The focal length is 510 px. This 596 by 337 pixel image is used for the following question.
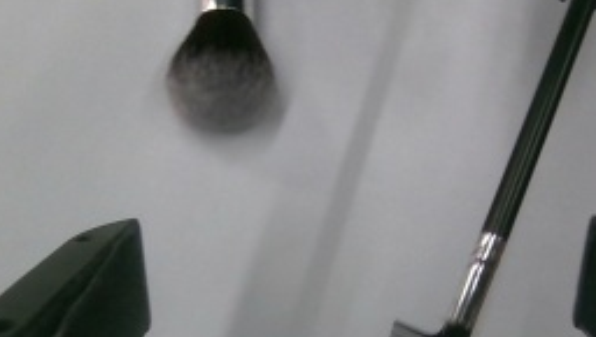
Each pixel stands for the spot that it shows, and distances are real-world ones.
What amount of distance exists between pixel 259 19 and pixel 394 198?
0.275 ft

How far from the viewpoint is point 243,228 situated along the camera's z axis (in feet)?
0.530

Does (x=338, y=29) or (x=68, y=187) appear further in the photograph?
(x=338, y=29)

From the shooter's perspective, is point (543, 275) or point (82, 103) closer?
point (543, 275)

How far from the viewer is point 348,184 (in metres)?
0.168

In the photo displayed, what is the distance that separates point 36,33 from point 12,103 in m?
0.029

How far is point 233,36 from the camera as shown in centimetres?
16.1

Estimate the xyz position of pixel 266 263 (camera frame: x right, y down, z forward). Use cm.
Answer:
(-1.0, 3.0, 15.7)

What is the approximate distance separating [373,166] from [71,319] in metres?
0.120

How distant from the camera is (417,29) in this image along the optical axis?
0.192 m

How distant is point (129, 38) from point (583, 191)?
6.62 inches

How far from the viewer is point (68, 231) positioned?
0.525 ft

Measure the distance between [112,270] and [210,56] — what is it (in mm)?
90

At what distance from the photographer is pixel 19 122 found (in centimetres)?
17.4

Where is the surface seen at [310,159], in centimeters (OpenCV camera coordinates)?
(0.4, -0.3, 17.1)

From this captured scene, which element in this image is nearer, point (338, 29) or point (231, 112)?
point (231, 112)

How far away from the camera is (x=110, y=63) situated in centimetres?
18.4

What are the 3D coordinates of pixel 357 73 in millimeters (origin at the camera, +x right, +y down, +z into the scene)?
(22, -34, 185)

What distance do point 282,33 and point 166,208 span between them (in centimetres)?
7.7

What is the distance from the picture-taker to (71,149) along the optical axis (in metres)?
0.171

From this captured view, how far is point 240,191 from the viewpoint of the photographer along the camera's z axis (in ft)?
0.546
